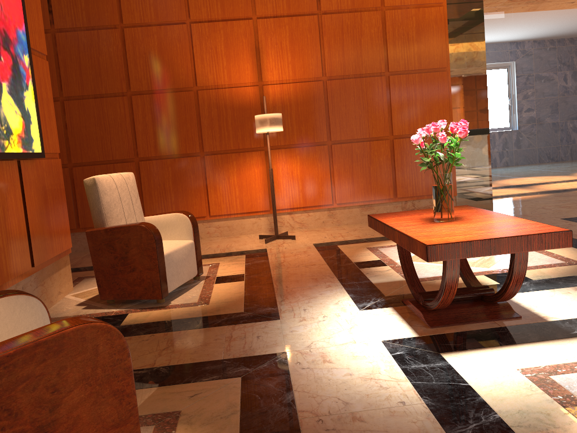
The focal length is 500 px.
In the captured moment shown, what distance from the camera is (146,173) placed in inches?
242

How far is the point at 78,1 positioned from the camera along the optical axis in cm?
592

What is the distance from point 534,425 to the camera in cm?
176

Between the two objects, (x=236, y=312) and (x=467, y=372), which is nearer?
(x=467, y=372)

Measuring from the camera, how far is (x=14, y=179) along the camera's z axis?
3.33 meters

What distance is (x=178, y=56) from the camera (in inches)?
239

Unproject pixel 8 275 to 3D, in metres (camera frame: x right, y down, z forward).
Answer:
(-1.75, 0.50, 3.12)

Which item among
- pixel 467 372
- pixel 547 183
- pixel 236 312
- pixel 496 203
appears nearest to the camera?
pixel 467 372

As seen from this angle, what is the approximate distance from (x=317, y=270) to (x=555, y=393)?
7.84 ft

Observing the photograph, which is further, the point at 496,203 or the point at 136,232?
the point at 496,203

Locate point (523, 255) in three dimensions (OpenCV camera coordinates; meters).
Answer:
(1.20, 0.30, 2.55)

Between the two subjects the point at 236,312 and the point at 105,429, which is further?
the point at 236,312

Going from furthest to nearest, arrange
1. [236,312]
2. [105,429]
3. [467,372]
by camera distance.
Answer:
1. [236,312]
2. [467,372]
3. [105,429]

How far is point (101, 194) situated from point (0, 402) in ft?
8.65

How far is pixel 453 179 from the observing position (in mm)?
6499

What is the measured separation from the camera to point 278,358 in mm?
2504

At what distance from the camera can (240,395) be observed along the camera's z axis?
2162 mm

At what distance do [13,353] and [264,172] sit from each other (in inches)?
199

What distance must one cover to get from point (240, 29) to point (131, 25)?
1310mm

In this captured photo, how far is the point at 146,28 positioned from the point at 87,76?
3.00ft

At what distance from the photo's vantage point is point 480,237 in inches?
95.4

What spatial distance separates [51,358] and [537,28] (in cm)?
1378

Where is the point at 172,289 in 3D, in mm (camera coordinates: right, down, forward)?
(-873, 697, 3747)
